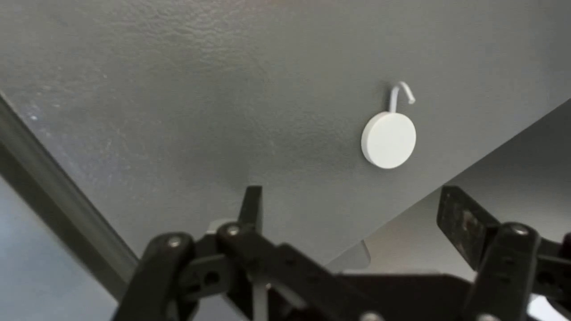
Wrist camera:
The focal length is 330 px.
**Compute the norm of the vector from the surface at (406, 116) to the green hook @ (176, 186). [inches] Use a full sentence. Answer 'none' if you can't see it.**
none

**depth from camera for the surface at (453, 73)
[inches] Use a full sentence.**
The camera sees the surface at (453, 73) at a depth of 7.9 inches.

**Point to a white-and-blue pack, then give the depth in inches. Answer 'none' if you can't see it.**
none

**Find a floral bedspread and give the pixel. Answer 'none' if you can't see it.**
none

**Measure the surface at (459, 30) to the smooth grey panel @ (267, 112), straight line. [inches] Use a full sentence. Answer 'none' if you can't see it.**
As the crow flies, the surface at (459, 30) to the smooth grey panel @ (267, 112) is 5.0 inches.

